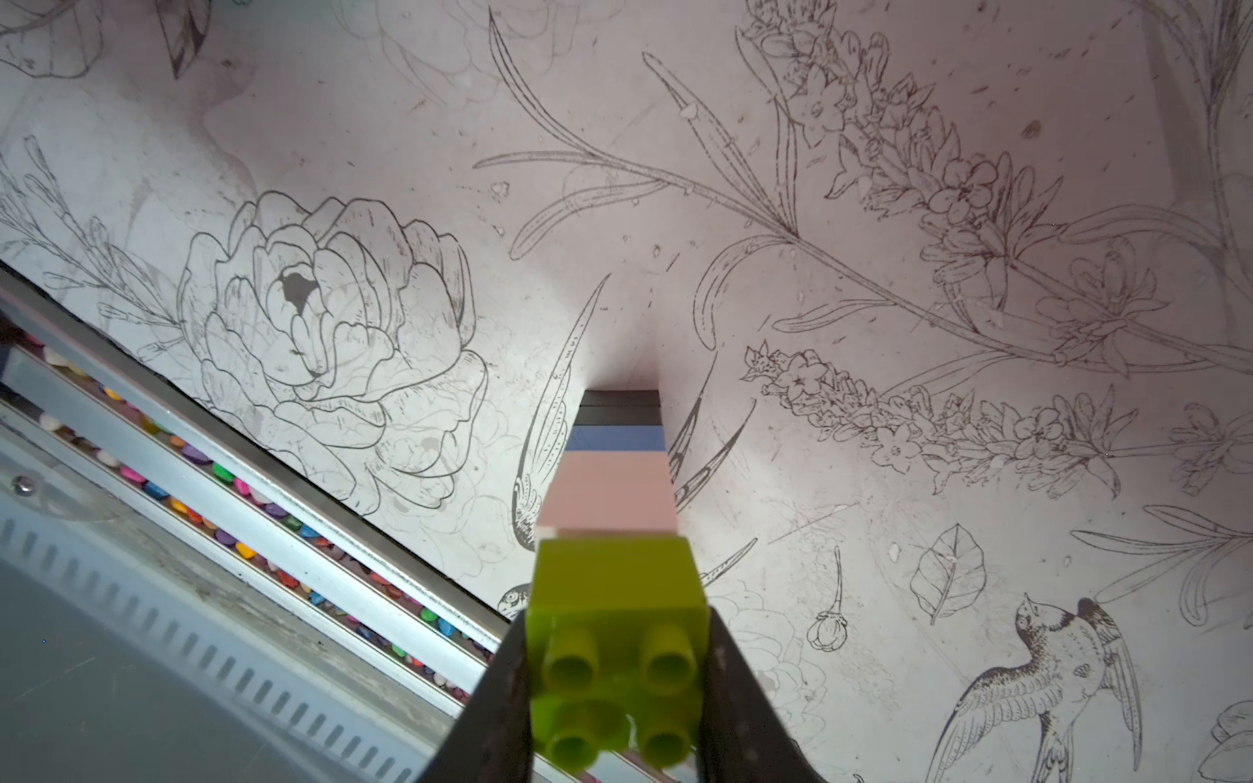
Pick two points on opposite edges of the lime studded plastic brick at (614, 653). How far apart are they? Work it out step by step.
True span: about 2.9 cm
Edges: (527, 656), (706, 651)
Span in the image = sqrt((706 - 527)^2 + (656 - 651)^2) = 179 px
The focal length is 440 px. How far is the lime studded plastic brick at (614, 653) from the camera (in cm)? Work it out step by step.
Distance = focal length * true span / span in the image = 440 * 2.9 / 179 = 7.1 cm
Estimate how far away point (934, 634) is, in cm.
21.0
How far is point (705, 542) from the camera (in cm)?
20.4
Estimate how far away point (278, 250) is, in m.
0.179
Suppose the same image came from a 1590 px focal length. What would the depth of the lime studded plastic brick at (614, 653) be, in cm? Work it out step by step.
Distance = focal length * true span / span in the image = 1590 * 2.9 / 179 = 25.8 cm
